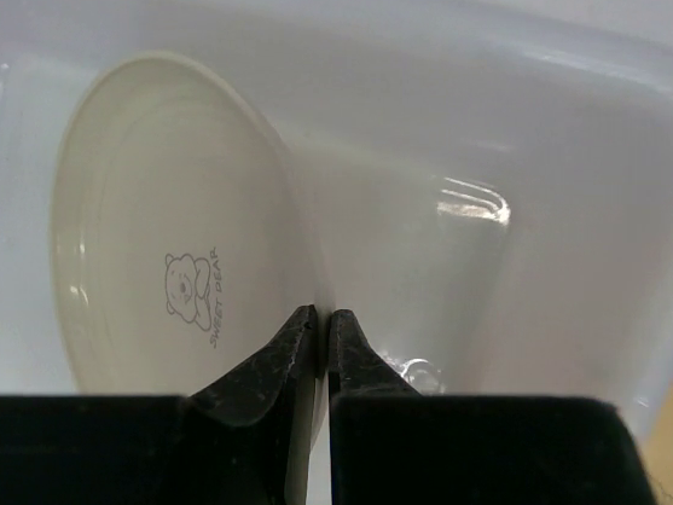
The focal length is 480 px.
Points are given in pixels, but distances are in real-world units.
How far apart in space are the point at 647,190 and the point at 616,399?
0.388 feet

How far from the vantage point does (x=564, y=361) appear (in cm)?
26.7

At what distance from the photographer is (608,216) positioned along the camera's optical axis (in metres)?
0.258

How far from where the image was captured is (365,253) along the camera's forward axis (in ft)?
0.913

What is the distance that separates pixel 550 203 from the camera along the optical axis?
0.263 meters

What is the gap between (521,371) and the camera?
0.888 ft

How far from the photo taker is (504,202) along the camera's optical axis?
26.6 centimetres

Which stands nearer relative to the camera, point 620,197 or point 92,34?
point 620,197

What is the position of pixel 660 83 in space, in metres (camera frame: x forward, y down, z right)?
(0.251, -0.090, 0.173)

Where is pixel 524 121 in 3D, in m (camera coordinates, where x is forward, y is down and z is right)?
(0.262, -0.072, 0.104)

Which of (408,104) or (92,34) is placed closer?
(408,104)

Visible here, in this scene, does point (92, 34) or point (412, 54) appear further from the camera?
point (92, 34)

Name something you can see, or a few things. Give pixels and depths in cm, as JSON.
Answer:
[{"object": "bin", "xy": [593, 214], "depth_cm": 26.0}]

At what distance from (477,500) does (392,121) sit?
0.259 m

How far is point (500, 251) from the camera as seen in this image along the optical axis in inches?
10.56

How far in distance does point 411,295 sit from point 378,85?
0.400 ft

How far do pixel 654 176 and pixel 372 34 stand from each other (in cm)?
17.3

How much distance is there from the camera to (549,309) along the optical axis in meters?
0.266
